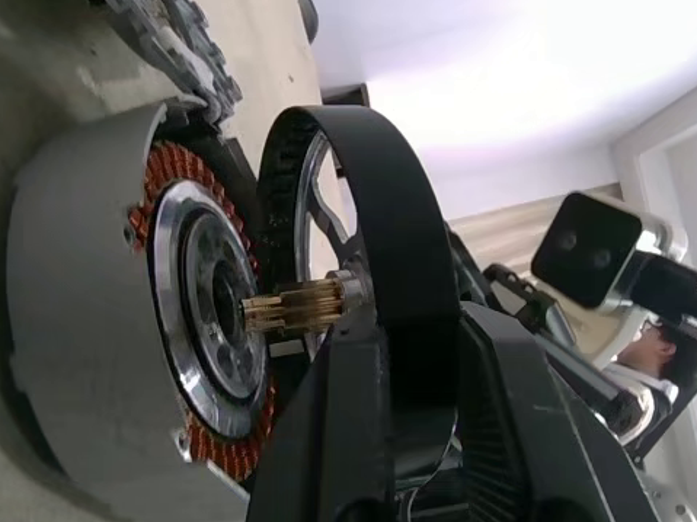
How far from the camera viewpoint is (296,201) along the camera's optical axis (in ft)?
0.582

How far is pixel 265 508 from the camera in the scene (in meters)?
0.062

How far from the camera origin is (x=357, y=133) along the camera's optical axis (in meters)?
0.106

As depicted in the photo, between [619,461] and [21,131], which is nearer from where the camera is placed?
[619,461]

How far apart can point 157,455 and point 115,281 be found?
1.28 inches

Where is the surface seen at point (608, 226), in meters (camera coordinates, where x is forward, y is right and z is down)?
(0.214, 0.098, -0.013)

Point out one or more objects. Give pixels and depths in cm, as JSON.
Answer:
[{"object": "housing", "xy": [76, 345], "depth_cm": 10.2}, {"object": "rotor", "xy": [384, 234], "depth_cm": 9.1}]

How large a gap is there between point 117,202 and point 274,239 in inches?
3.09

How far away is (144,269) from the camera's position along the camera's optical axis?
10.3 cm

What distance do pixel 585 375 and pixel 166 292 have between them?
0.446 ft

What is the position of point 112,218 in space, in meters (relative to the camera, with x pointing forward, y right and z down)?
(0.105, -0.043, -0.008)

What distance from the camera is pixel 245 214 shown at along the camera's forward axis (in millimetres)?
177

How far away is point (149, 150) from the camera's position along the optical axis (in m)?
0.127

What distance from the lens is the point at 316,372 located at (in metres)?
0.075

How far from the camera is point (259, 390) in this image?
151 mm

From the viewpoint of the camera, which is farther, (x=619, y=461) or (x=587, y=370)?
(x=587, y=370)

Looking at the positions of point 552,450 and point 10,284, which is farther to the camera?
point 10,284

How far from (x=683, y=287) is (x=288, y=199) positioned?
14.0cm
